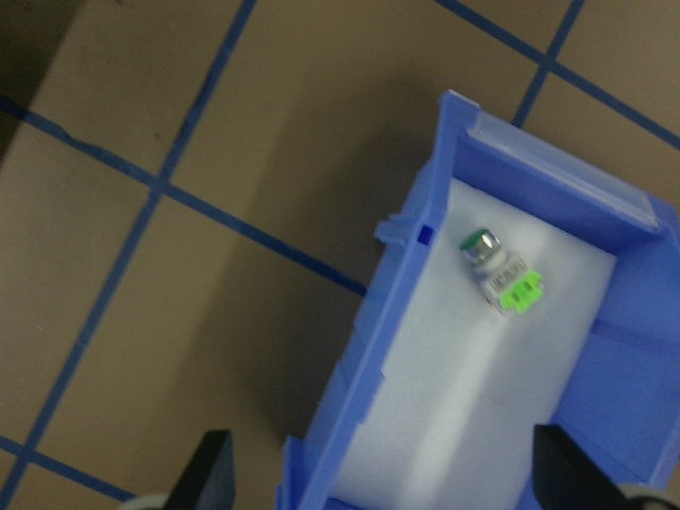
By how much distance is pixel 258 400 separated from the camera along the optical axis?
409 millimetres

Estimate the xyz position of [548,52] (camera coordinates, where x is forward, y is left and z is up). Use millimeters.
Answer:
(414, -173, 171)

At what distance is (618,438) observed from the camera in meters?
0.361

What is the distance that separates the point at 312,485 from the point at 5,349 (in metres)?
0.275

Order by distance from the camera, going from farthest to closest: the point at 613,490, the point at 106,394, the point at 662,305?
the point at 106,394 → the point at 662,305 → the point at 613,490

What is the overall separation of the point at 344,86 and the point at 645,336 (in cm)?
30.3

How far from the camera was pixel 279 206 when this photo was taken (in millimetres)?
400

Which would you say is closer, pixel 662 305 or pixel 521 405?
pixel 662 305

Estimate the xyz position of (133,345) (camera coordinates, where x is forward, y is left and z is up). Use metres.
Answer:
(0.397, 0.170, -0.074)

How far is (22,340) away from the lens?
0.389m

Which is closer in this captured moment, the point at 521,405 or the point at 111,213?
the point at 111,213

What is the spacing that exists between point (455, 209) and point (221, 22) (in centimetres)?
23.9

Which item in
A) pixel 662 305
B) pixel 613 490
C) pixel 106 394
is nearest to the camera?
pixel 613 490

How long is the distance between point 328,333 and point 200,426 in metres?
0.131

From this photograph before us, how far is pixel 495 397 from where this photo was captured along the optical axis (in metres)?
0.425

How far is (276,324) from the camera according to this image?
0.407 metres

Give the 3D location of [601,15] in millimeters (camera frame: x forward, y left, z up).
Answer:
(417, -219, 204)

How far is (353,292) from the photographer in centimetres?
41.1

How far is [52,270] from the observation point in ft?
1.270

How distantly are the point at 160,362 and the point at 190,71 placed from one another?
0.234m

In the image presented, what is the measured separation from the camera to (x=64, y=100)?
378 mm

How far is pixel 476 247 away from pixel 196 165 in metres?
0.237
